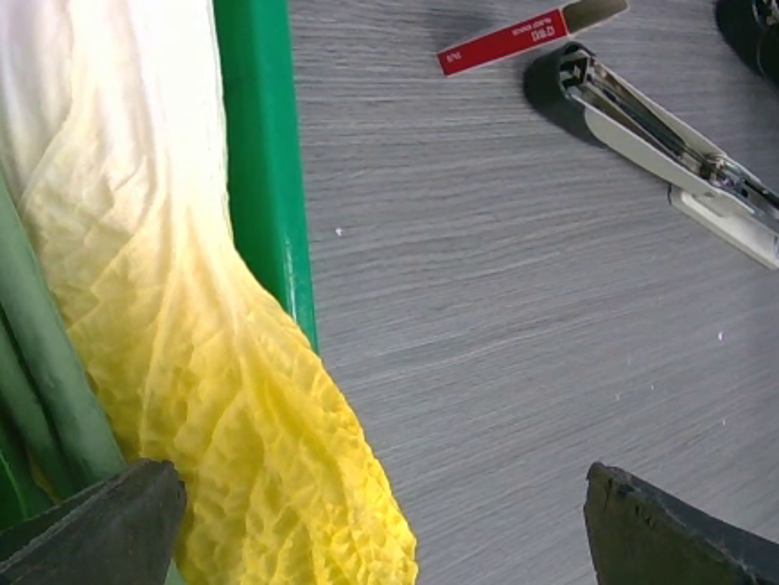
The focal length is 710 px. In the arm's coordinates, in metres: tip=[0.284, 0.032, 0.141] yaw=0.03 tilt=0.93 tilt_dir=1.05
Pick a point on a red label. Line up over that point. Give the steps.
Red label: at (530, 33)
Where the gripper would land: (314, 455)
Offset right in the picture ~ 0.120 m
Offset up in the picture ~ 0.137 m
Picture right, in the arm's axes = (cos(yaw), sin(yaw)) = (cos(0.03), sin(0.03)) = (1.000, 0.030)
Picture up, in the arm's axes = (-sin(yaw), cos(yaw)) = (-0.030, 1.000)
Move = offset right * picture right + offset up * picture up = 0.120 * (1.000, 0.030) + 0.137 * (-0.030, 1.000) = (0.116, 0.141) m
New position = tip + move = (0.284, 0.032) + (0.116, 0.141) = (0.400, 0.173) m
Distance to move = sqrt(0.116**2 + 0.141**2) = 0.183 m
Lined up to begin with (within 0.02 m)? 0.183 >= 0.02, so no
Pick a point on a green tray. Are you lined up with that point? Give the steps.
Green tray: at (252, 15)
Where the gripper would land: (314, 455)
Offset right in the picture ~ 0.002 m
Offset up in the picture ~ 0.114 m
Picture right, in the arm's axes = (cos(yaw), sin(yaw)) = (cos(0.03), sin(0.03)) = (1.000, 0.030)
Picture up, in the arm's axes = (-sin(yaw), cos(yaw)) = (-0.030, 1.000)
Move = offset right * picture right + offset up * picture up = 0.002 * (1.000, 0.030) + 0.114 * (-0.030, 1.000) = (-0.001, 0.114) m
New position = tip + move = (0.284, 0.032) + (-0.001, 0.114) = (0.283, 0.146) m
Distance to move = sqrt((-0.001)**2 + 0.114**2) = 0.114 m
Lined up (within 0.02 m)? 0.114 >= 0.02, so no
